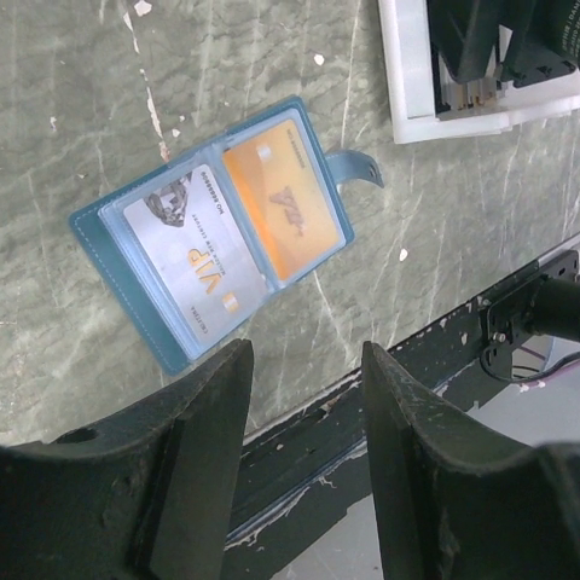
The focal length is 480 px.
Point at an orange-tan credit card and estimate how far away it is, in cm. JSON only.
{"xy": [271, 172], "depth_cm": 28.3}
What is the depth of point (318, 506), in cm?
36.4
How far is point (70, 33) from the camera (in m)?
0.216
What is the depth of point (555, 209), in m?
0.542
